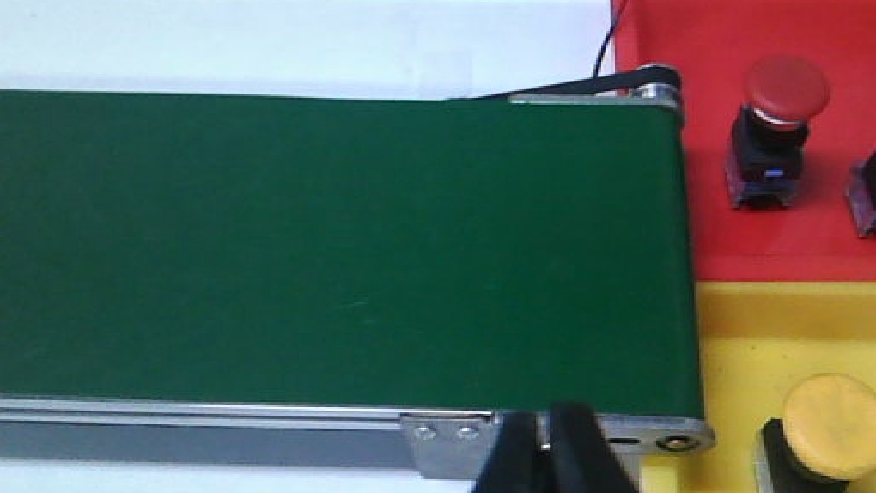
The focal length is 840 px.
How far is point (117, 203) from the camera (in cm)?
35.2
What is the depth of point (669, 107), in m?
0.383
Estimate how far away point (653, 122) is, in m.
0.378
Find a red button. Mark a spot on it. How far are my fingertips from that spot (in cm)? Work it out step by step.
Where the fingertips would meet: at (562, 476), depth ≈ 11.7 cm
Red button: at (784, 85), depth ≈ 38.0 cm
Ahead = object depth - fingertip depth = 38.0 - 11.7 = 26.3 cm
Right of the fingertips ≈ 10.6 cm
Down from the fingertips ≈ -10.3 cm
Distance = √(ahead² + right² + down²) = √(26.3² + 10.6² + (-10.3)²) = 30.2 cm
